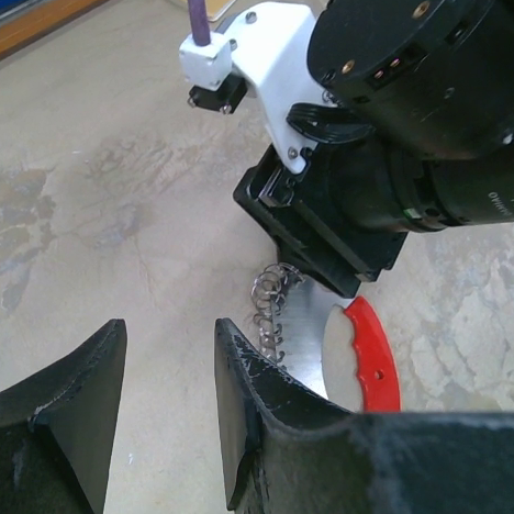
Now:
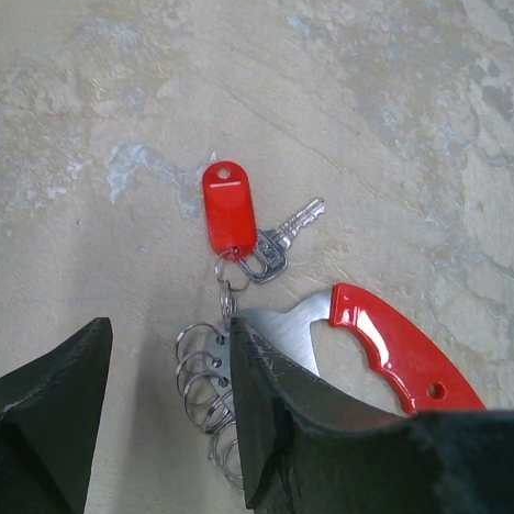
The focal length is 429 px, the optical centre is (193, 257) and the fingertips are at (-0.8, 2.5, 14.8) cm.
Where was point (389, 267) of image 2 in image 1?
[398, 315]
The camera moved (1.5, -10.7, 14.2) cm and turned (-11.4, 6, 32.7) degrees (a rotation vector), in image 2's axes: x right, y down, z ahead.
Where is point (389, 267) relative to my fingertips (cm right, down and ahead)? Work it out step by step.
Match in image 1: (398, 315)
Lens distortion: small
Without the rotation = (398, 315) rotated by (11.4, -6, -32.7) degrees = (326, 128)
Parallax in y = 128 − 267 = -139 px
Pixels from centre = 128 − 257 = -129 px
Depth = (focal length × move down − pixels from centre × move ahead) ÷ parallax = (429 × (-10.7) − (-129) × 14.2) ÷ (-139) = (-4590.3 − (-1831.8)) ÷ (-139) = -2758.5 ÷ (-139) = 19.8 cm
Right of the camera = (x − centre x) × depth ÷ focal length = (389 − 193) × 19.8 ÷ 429 = 9.0 cm
Down from the camera = (y − centre y) × depth ÷ focal length = (267 − 257) × 19.8 ÷ 429 = 0.5 cm
From the fingertips = (right, down, depth) − fingertips = (9.0, 0.5, 19.8) − (-0.8, 2.5, 14.8) = (9.8, -2.0, 5.0) cm
Would closing now pinch that exact spot? no
